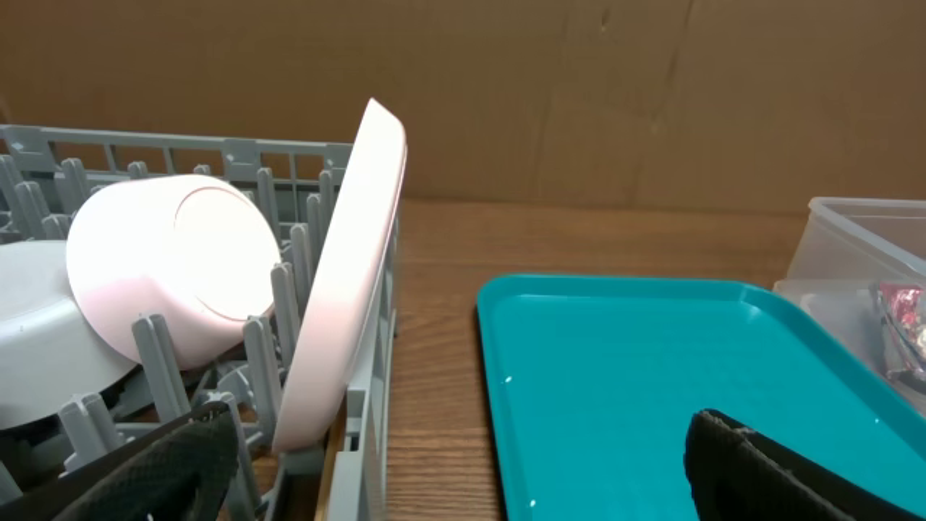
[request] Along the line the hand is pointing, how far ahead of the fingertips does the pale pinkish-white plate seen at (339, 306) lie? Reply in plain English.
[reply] The approach-axis offset between the TCP and the pale pinkish-white plate seen at (339, 306) is 76 mm.
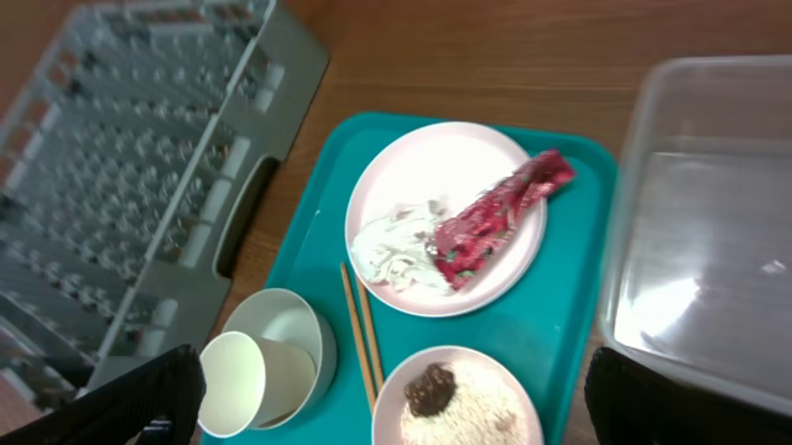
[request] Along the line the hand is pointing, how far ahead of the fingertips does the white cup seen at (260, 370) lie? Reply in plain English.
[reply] The approach-axis offset between the TCP and the white cup seen at (260, 370) is 157 mm.
